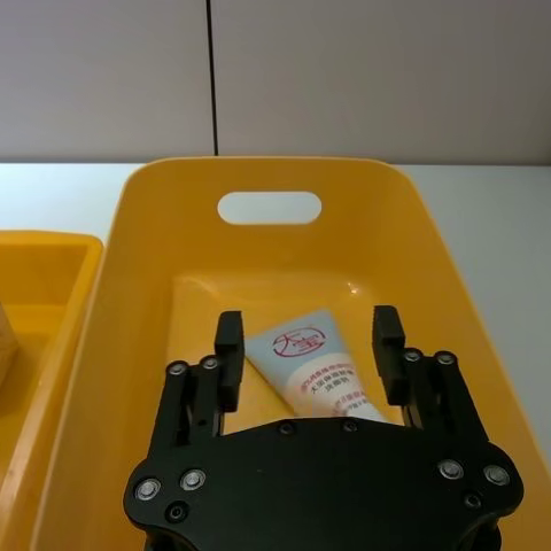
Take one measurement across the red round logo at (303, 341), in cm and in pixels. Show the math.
Actual size ≈ 3.8 cm
Opposite edges: (274, 347), (324, 337)
Size in the image = √((324 - 274)² + (347 - 337)²) = 51 px
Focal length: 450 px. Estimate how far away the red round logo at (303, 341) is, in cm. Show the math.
Distance from the camera = focal length · actual size / size in the image = 450 · 3.8 / 51 = 33.5 cm
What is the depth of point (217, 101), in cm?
47.0
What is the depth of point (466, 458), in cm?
11.0
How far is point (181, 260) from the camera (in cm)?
37.9
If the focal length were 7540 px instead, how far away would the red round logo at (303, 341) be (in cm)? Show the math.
Distance from the camera = focal length · actual size / size in the image = 7540 · 3.8 / 51 = 561.8 cm
